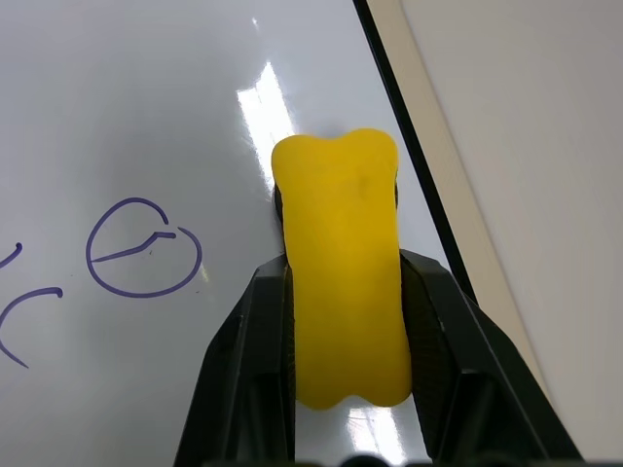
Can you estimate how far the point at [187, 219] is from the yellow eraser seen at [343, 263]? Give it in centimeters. 5.7
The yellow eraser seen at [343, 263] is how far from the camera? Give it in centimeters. 9.0
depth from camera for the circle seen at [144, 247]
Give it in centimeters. 11.9
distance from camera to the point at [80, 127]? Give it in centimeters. 12.1
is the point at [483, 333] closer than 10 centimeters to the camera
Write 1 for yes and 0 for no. 1
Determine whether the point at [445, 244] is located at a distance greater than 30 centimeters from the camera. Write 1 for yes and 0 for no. 0
